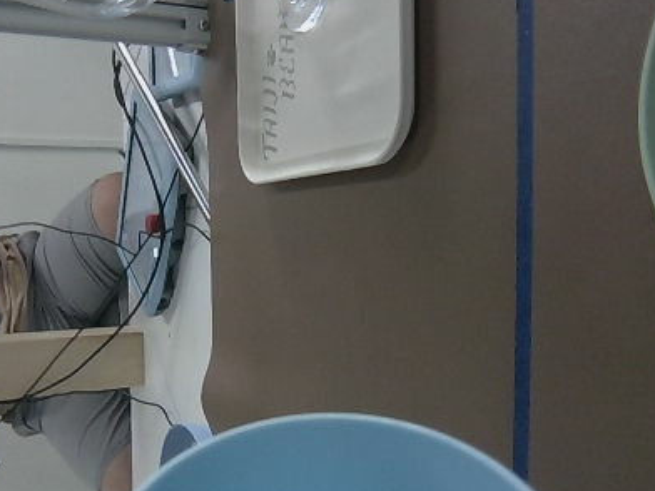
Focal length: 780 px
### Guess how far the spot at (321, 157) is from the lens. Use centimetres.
51.8

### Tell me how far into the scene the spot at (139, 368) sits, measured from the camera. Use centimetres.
126.5

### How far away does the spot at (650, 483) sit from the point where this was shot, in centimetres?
30.8

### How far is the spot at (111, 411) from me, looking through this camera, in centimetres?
150.5

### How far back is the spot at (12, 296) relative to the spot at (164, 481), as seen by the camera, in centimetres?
141.9

